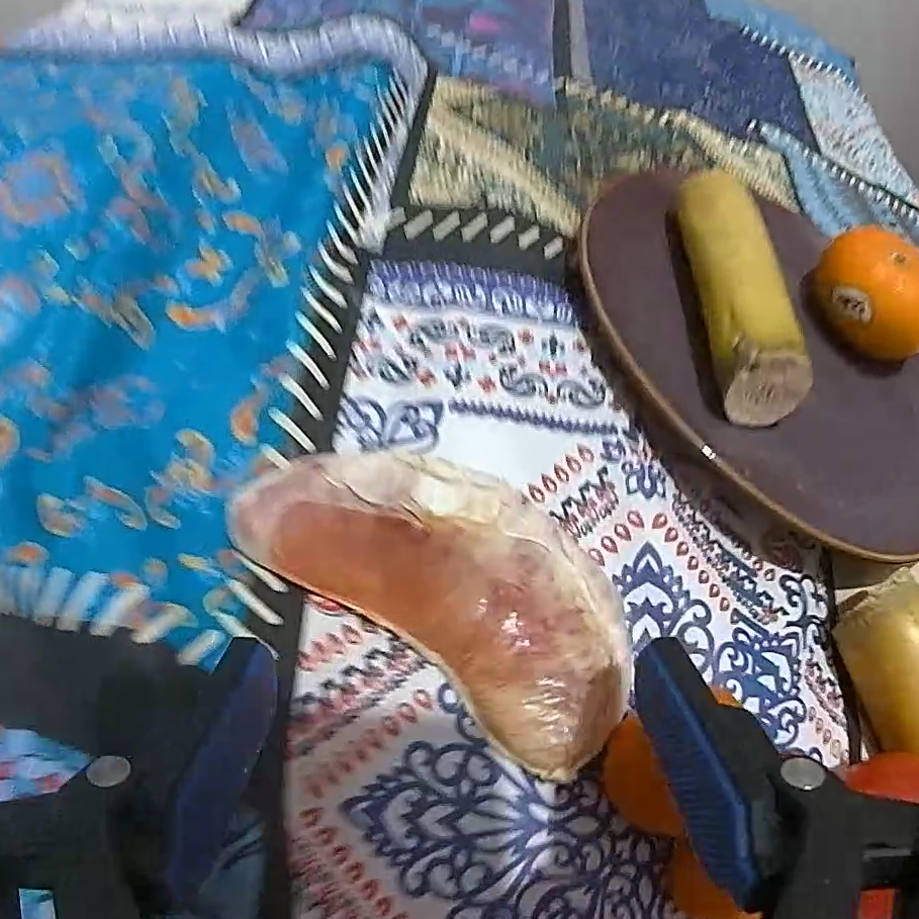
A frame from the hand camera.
### If the pink pomelo segment seen at (448, 584) had to go to where the orange seen at (877, 288) is, what would the move be in the camera's left/right, up/down and forward/back directions?
A: right 6.9 in; down 4.1 in; forward 2.5 in
B: right 6.9 in; up 4.1 in; forward 2.5 in
C: left 6.9 in; down 4.1 in; forward 2.5 in
D: left 6.9 in; up 4.1 in; forward 2.5 in
B

### Tell me the move, in the camera's own directions (left/right, up/down, forward/back), that brings the dark round plate seen at (859, 459) to where the orange seen at (877, 288) is.
A: right 0.7 in; up 2.8 in; forward 0.1 in
B: right 0.7 in; down 2.8 in; forward 0.1 in
A

### From this view, does the pink pomelo segment appear narrower than 1 in?
A: Yes
B: No
B

